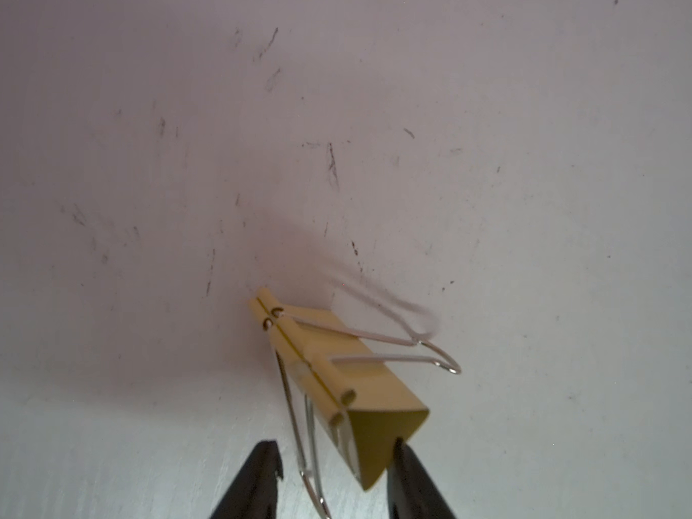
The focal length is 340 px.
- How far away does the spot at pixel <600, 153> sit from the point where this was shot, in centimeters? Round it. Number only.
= 15
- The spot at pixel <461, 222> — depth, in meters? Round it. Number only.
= 0.14
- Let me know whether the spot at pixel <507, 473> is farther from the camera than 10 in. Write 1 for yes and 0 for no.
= 0
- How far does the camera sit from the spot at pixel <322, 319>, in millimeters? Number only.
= 124
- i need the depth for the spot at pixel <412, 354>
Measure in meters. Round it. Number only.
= 0.13
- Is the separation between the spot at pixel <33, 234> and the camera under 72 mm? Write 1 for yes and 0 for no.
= 0
